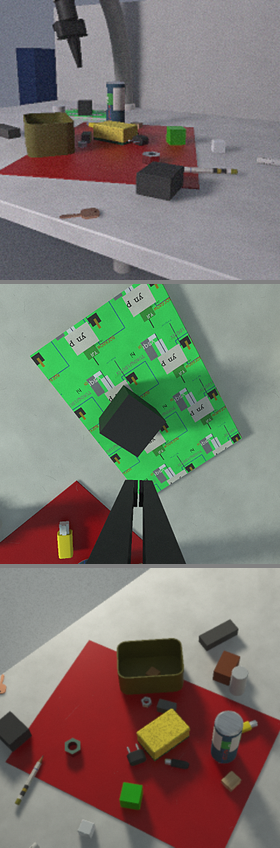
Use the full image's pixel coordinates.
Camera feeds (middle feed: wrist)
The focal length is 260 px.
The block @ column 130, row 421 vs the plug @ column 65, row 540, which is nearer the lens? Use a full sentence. Out of the block @ column 130, row 421 and the plug @ column 65, row 540, closest to the camera is the block.
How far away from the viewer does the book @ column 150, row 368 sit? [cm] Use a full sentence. The camera is separated from the book @ column 150, row 368 by 28.2 cm.
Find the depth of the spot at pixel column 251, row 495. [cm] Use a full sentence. The estimated depth of the spot at pixel column 251, row 495 from the camera is 37.7 cm.
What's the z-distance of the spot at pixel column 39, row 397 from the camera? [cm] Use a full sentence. The estimated depth of the spot at pixel column 39, row 397 from the camera is 28.2 cm.
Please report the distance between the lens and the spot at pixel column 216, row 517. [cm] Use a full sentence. The camera is separated from the spot at pixel column 216, row 517 by 38.0 cm.
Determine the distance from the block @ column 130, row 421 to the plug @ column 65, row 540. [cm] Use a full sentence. The direct distance between the block @ column 130, row 421 and the plug @ column 65, row 540 works out to 19.5 cm.
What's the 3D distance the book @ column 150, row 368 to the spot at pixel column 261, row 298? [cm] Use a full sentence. distance from the book @ column 150, row 368 to the spot at pixel column 261, row 298 is roughly 14.5 cm
